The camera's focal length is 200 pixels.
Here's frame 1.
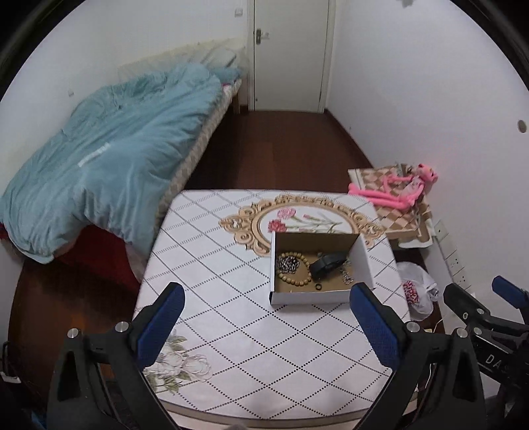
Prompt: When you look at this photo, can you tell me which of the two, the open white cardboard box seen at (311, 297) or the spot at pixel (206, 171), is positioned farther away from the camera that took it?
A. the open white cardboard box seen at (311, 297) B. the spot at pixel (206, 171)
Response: B.

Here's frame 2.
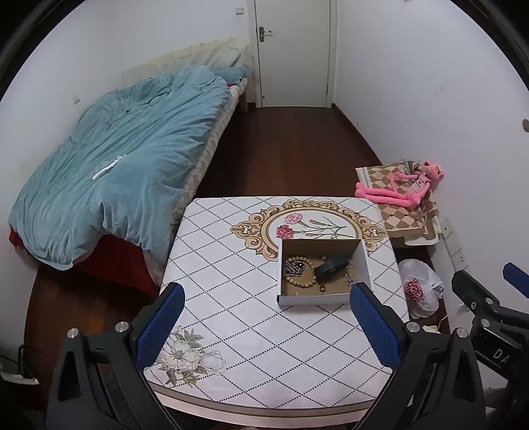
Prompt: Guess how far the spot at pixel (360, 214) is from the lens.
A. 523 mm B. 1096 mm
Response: A.

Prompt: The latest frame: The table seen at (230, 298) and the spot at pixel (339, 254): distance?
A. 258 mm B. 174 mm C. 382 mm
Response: A.

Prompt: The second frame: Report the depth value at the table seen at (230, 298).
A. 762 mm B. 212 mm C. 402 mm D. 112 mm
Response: C.

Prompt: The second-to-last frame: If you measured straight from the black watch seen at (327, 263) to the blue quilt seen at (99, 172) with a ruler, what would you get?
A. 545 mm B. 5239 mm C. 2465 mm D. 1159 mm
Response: A.

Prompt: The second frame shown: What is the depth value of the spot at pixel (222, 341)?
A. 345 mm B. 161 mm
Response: A.

